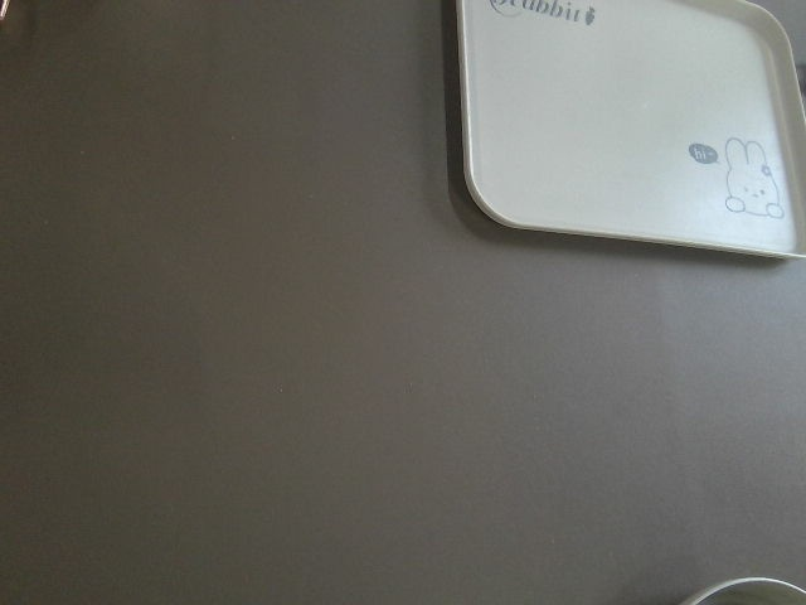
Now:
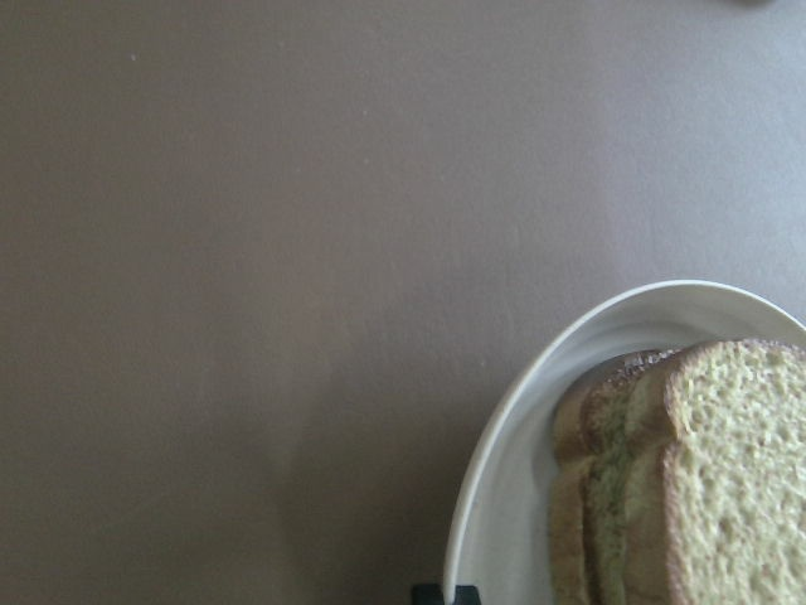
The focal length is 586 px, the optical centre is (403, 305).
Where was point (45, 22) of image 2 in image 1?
[403, 461]
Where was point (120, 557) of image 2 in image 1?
out of view
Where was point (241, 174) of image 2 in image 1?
[496, 533]
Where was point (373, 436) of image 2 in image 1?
out of view
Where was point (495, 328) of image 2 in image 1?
out of view
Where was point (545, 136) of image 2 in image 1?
[648, 477]
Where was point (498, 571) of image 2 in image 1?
out of view
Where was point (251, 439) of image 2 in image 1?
out of view
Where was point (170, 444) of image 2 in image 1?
out of view
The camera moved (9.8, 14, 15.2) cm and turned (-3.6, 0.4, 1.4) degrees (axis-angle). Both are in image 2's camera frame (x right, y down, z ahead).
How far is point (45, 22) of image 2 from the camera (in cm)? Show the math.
Match in image 1: (403, 461)
Lens distortion: small
Corrected for the turn = (403, 461) rotated by (3.6, -0.4, -1.4) degrees = (402, 422)
Shift in y = 422 - 22 = 400 px
Pixels from centre = 422 - 305 = 117 px
Depth = (focal length × move down - pixels from centre × move ahead) / shift = (586 × 14 - 117 × 15.2) / 400 = (8204 - 1778.4) / 400 = 6425.6 / 400 = 16.1 cm
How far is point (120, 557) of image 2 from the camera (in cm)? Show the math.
Match in image 1: out of view, so can't triangulate
Estimated depth ≈ 14.6 cm
